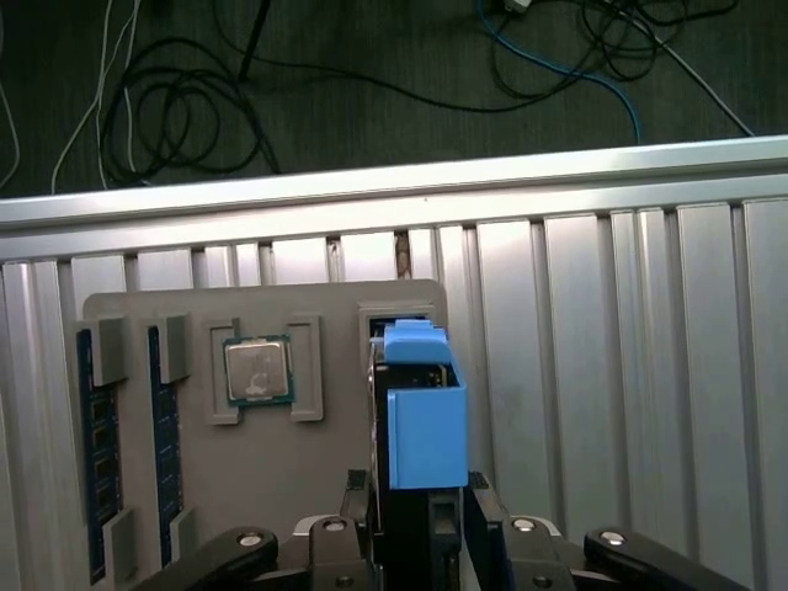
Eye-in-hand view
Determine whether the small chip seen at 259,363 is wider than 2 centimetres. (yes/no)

Yes.

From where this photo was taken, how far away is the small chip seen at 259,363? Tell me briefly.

That's 27 centimetres.

